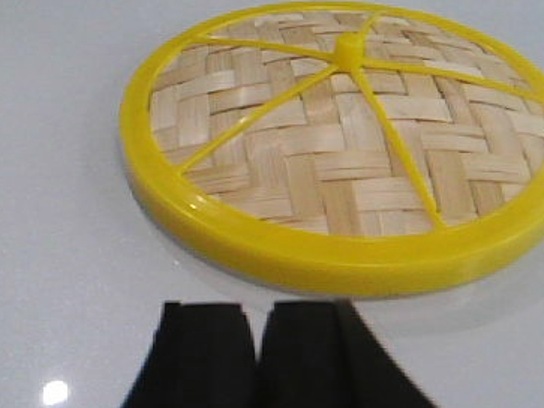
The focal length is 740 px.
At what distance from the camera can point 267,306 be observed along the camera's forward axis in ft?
0.965

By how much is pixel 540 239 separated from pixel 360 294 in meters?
0.084

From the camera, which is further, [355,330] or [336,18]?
[336,18]

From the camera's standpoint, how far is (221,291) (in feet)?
0.981

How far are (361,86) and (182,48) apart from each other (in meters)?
0.112

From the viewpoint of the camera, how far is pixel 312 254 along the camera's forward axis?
0.954 feet

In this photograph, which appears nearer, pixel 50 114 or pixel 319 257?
pixel 319 257

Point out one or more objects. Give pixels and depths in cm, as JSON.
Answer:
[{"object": "woven lid", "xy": [346, 140], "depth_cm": 32.2}]

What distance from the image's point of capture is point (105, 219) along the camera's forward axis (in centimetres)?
32.7

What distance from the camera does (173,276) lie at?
0.996 feet

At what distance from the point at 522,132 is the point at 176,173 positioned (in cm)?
15.9

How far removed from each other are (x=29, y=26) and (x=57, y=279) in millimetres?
218

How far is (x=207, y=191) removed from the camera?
31.3 centimetres

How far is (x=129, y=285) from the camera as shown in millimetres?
299

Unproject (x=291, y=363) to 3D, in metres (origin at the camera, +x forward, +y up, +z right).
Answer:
(0.099, -0.021, 0.003)

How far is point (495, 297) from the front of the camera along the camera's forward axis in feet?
0.991

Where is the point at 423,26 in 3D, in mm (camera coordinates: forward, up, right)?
(417, 101, 86)

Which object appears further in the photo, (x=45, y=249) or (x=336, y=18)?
(x=336, y=18)
